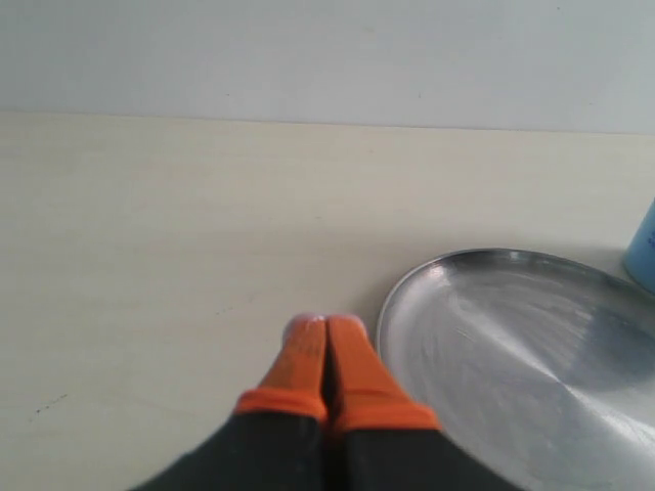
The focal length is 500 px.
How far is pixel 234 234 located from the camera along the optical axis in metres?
0.453

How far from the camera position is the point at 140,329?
0.352 m

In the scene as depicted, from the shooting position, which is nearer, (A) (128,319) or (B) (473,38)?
(A) (128,319)

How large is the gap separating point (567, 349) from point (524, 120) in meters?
0.420

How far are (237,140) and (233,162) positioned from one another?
0.055 metres

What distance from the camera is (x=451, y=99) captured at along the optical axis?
0.674 meters

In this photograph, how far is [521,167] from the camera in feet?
2.027

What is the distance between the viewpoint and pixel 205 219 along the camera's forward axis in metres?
0.469

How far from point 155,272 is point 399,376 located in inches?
8.16

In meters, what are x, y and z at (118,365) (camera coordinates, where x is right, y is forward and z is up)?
(-0.133, 0.327, -0.092)

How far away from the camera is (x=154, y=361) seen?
331mm

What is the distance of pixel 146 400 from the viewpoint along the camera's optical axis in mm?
307

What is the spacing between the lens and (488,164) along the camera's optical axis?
619 millimetres

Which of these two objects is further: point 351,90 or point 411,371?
point 351,90

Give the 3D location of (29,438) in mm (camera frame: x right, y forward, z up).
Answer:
(-164, 282, -119)

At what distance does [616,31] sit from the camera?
2.090ft

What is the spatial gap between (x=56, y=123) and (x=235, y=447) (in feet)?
2.096

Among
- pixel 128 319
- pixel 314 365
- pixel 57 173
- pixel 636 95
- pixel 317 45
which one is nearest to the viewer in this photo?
pixel 314 365

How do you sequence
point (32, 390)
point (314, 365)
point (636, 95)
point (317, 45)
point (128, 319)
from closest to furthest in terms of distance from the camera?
point (314, 365) → point (32, 390) → point (128, 319) → point (317, 45) → point (636, 95)

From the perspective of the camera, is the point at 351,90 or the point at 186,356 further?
the point at 351,90

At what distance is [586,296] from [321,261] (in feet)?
0.719

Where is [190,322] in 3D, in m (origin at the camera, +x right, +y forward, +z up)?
(-0.097, 0.362, -0.072)

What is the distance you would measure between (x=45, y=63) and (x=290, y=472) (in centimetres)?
66.2
